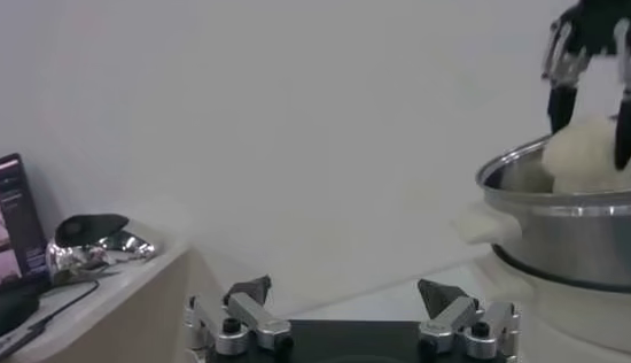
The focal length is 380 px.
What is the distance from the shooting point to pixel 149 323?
77.1 cm

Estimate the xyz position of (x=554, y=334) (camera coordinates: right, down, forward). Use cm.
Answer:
(21.2, 13.5, 31.8)

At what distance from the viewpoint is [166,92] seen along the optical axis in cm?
68.4

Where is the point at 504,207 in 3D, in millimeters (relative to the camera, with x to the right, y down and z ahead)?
(164, 22, 320)

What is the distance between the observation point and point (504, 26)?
603 millimetres

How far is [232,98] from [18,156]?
0.416 m

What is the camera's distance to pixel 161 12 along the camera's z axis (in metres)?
0.664

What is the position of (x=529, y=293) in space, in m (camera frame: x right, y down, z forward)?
(0.188, 0.098, 0.320)

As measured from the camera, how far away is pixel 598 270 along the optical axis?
257 mm

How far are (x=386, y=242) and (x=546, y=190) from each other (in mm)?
309

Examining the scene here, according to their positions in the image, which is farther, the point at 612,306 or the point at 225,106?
the point at 225,106

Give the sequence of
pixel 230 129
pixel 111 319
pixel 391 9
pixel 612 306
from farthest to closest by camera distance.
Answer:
pixel 111 319
pixel 230 129
pixel 391 9
pixel 612 306

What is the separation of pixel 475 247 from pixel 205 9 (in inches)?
24.83

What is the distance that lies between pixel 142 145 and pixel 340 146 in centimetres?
36.2

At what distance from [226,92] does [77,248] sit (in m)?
0.371

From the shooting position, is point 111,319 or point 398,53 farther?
point 111,319

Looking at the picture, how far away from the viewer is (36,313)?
55.2 cm

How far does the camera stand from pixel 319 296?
2.369 feet

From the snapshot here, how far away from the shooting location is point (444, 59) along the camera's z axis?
0.623 m

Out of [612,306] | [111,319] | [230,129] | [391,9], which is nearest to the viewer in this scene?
[612,306]

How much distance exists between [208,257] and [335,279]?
0.249 metres

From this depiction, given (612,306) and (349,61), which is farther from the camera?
(349,61)

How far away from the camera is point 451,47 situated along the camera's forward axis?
61.8 cm
